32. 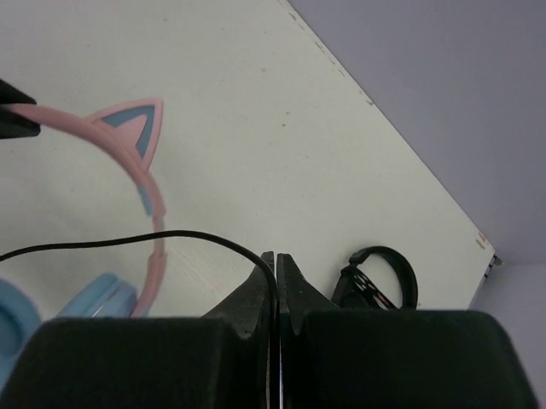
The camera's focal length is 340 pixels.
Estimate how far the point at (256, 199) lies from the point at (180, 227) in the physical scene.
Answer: They're about 0.130 m apart.
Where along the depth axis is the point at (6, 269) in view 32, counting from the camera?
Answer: 0.399 m.
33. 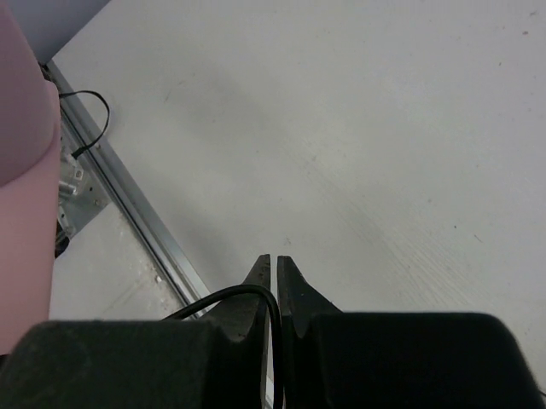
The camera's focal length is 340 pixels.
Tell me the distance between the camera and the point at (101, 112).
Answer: I'd say 0.543 m.
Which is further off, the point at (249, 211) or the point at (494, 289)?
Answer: The point at (249, 211) is the more distant one.
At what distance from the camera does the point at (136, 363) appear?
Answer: 0.031 m, roughly.
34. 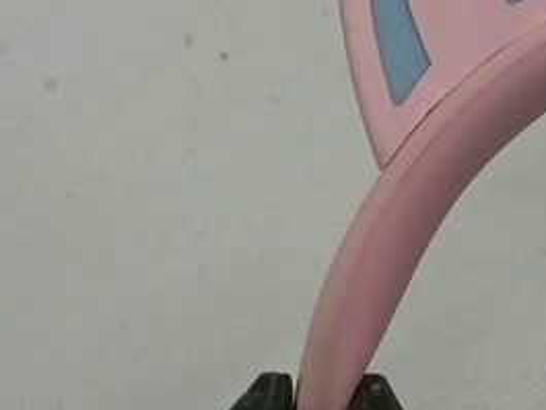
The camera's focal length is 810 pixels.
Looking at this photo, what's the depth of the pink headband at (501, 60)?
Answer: Its depth is about 0.127 m.
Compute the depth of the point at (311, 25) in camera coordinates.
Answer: I'd estimate 0.524 m.
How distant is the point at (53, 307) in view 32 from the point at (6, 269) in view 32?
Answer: approx 0.071 m
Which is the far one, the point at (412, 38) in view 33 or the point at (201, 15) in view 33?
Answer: the point at (201, 15) in view 33
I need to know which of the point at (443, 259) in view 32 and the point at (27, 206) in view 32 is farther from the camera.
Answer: I'd go with the point at (443, 259) in view 32.
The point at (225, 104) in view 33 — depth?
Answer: Estimated at 0.481 m.
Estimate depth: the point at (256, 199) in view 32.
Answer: About 0.551 m.
